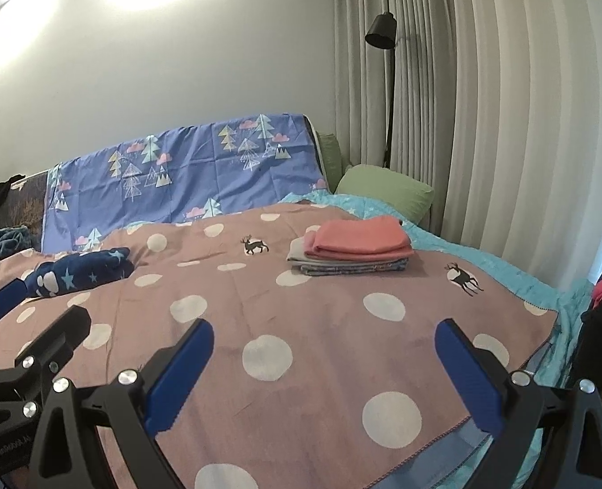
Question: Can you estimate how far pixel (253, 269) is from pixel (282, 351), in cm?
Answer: 21.7 cm.

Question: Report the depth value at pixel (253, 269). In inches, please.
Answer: 20.1 in.

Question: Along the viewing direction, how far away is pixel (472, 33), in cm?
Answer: 70.1 cm.

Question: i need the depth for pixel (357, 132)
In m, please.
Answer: 1.477 m.

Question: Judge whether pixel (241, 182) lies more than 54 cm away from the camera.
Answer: Yep.

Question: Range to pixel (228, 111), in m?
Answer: 1.350 m.

